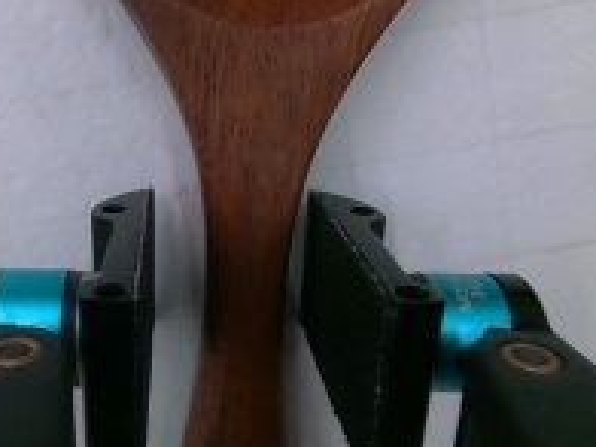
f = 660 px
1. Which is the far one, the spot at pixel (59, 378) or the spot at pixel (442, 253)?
the spot at pixel (442, 253)
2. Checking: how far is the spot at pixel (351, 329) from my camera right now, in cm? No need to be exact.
approx. 8 centimeters
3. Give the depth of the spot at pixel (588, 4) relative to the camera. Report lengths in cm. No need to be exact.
approx. 12 centimeters
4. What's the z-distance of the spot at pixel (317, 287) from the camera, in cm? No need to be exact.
approx. 9 centimeters
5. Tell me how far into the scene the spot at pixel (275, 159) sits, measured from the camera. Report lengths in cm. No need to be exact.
approx. 9 centimeters
